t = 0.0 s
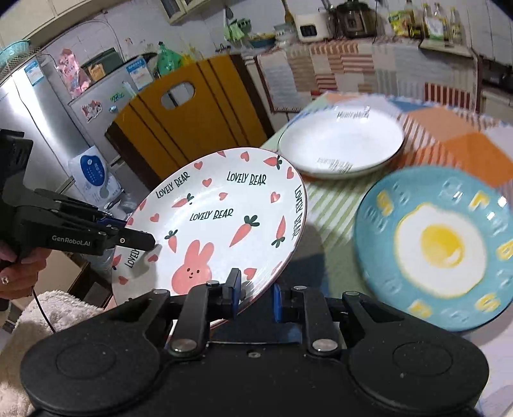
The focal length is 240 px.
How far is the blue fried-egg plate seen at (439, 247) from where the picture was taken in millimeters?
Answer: 192
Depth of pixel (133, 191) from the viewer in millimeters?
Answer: 1243
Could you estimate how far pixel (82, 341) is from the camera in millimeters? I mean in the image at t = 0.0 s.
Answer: 48
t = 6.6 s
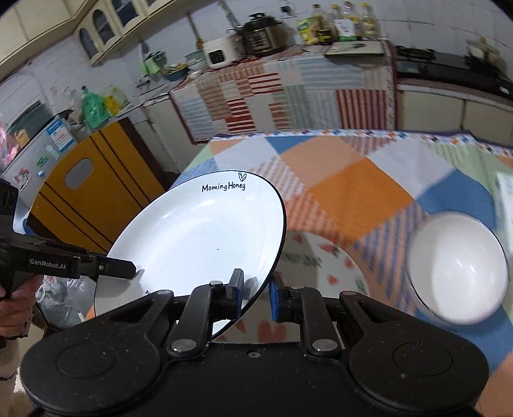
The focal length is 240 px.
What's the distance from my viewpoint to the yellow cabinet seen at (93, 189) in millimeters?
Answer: 547
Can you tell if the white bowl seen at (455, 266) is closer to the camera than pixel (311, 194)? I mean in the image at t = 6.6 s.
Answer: Yep
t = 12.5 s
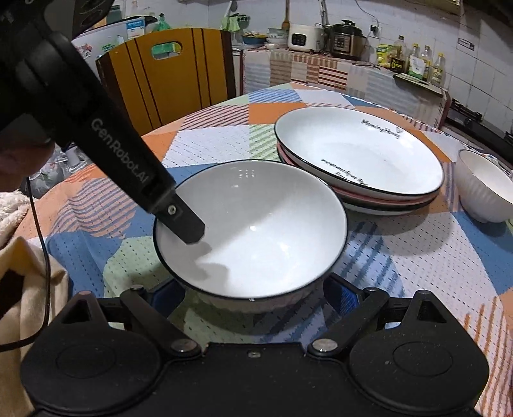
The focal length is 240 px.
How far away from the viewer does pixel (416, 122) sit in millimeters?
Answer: 448
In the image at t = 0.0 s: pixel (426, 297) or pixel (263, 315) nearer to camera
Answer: pixel (426, 297)
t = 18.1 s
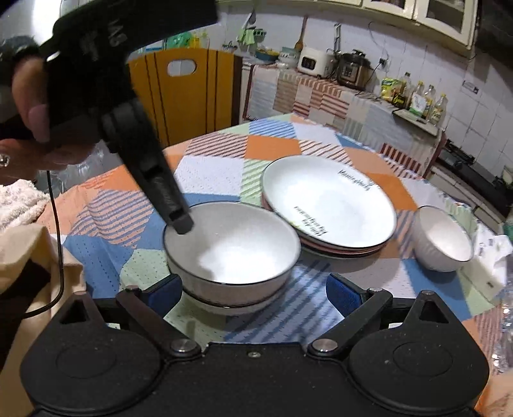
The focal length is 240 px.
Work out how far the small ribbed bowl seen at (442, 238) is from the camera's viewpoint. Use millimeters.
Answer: 314
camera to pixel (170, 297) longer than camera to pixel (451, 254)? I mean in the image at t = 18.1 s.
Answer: Nope
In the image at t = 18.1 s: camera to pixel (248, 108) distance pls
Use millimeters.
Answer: 1765
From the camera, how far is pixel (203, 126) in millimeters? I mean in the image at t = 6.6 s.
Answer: 1560
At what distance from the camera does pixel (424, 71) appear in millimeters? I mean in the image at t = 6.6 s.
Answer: 736
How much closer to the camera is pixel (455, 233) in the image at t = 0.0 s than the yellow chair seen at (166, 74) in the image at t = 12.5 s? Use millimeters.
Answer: 358
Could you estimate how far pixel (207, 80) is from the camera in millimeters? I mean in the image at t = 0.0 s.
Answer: 541
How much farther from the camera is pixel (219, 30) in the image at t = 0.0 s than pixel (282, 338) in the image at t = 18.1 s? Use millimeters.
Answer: 1533
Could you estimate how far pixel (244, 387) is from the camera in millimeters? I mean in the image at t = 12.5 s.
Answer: 44
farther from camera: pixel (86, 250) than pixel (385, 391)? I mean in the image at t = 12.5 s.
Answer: Yep
